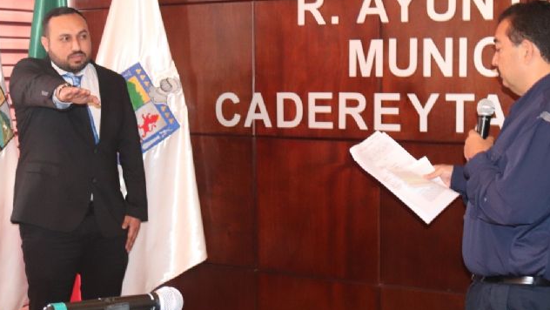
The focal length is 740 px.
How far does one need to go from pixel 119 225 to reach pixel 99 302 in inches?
78.3

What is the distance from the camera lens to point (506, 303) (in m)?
2.34

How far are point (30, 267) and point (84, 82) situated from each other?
0.84m

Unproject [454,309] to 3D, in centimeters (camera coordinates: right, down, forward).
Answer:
(81, 70, 333)

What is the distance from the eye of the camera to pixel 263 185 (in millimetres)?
3765

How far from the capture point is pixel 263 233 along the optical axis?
3.79 m

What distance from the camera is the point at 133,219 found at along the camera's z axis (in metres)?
3.52

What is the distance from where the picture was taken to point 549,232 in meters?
2.29

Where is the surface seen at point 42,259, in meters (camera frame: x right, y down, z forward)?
(-1.00, 0.45, 3.28)

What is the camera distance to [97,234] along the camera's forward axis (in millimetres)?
3392

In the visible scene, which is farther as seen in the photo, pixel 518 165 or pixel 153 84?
pixel 153 84

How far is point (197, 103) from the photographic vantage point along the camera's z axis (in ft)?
12.8

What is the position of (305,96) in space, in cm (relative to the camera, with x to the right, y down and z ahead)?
(15, -28, 360)

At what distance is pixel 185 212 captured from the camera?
12.3 ft

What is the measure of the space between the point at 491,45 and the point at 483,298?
1.21m

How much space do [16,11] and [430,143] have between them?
240 centimetres

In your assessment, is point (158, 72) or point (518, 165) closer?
point (518, 165)

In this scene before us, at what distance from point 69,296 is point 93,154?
635 mm

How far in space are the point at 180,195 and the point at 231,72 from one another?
2.19ft

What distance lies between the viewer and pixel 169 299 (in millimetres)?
1541

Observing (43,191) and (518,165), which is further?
(43,191)
